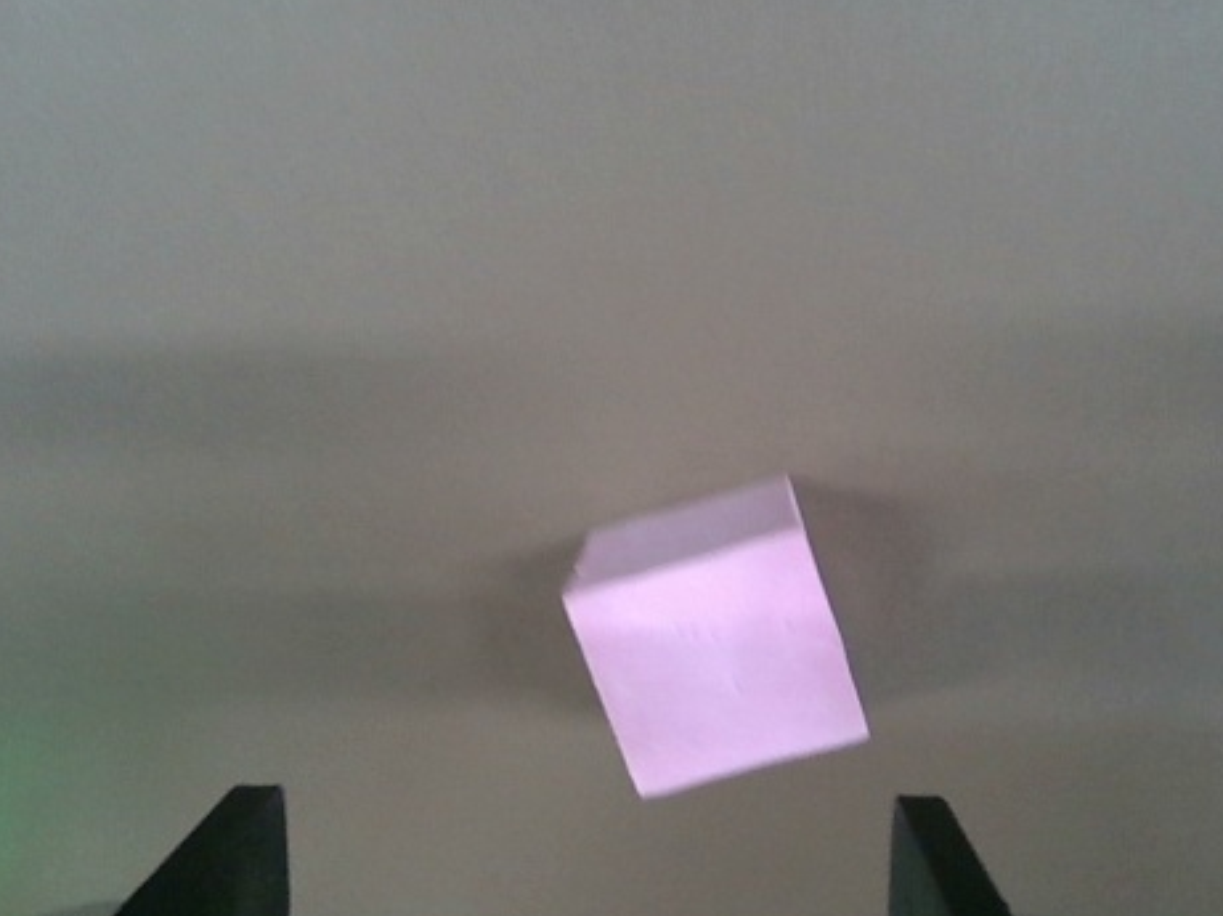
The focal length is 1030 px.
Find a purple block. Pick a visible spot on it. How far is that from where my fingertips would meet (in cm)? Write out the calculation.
Where the fingertips would meet: pixel (591, 846), depth ≈ 16.4 cm
Purple block: pixel (696, 606), depth ≈ 26.1 cm
Forward = object depth - fingertip depth = 26.1 - 16.4 = 9.7 cm
Right of the fingertips ≈ 2.1 cm
Down from the fingertips ≈ -2.4 cm
Straight-line distance = sqrt(forward^2 + right^2 + down^2) = sqrt(9.7^2 + 2.1^2 + (-2.4)^2) = 10.2 cm
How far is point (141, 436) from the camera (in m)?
0.315
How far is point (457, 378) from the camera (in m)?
0.304
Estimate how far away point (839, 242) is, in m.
0.286
